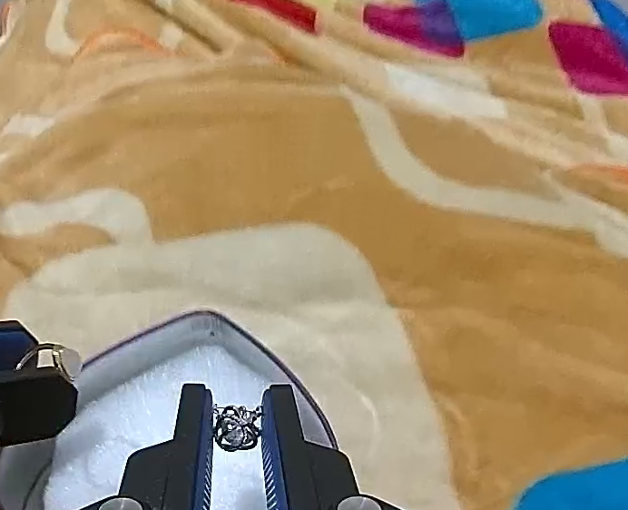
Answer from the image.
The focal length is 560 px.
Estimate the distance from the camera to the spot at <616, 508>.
16 cm.
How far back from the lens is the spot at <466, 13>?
59 cm.
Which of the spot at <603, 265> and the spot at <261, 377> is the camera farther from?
The spot at <603, 265>.
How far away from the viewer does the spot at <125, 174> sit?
27 cm.
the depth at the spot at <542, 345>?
21 cm.
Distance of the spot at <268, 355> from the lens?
18 cm.
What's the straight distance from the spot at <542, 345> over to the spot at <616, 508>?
7 cm.
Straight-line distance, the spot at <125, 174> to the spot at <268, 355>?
14 cm.
